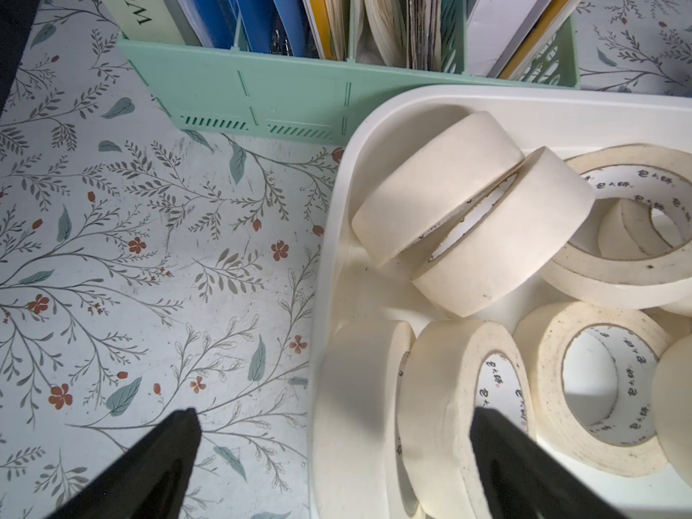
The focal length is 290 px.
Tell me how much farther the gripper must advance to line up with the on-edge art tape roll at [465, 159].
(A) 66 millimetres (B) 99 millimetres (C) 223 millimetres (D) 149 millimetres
B

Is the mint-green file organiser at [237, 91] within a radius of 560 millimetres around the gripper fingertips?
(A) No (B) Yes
B

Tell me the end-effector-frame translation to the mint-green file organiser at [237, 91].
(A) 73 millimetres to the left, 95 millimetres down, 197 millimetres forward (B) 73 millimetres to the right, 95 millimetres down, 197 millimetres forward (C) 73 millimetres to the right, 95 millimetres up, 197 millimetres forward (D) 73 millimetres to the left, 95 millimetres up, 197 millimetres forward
D

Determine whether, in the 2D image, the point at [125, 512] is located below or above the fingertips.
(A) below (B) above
A

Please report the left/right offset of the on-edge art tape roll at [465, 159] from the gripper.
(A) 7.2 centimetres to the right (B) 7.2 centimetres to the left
A

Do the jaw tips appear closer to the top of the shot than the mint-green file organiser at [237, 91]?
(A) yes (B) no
B

